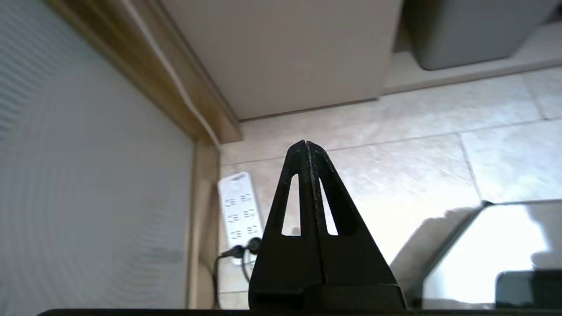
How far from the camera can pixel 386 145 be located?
742mm

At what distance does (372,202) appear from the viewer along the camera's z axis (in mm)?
700

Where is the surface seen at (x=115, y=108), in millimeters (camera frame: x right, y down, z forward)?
(-255, -83, 444)

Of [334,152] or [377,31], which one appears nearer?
[377,31]

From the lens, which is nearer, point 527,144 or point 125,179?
point 125,179

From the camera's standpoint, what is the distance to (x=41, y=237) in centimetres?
31.6

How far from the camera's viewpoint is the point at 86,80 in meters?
0.394

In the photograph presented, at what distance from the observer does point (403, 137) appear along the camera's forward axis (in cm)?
74.0

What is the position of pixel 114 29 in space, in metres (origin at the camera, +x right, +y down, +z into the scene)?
(-0.247, -0.199, 0.428)

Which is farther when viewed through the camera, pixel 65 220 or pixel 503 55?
pixel 503 55

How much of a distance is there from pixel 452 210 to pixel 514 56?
433 mm

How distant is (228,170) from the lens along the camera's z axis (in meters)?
0.802

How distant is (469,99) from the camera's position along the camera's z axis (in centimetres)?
73.9

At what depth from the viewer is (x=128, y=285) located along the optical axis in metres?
0.438

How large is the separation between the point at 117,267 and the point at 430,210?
0.644m

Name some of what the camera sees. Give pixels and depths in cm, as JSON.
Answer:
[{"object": "power strip", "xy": [239, 206], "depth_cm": 73.3}]

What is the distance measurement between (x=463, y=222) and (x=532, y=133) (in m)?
0.438

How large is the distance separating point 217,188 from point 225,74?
0.999 ft
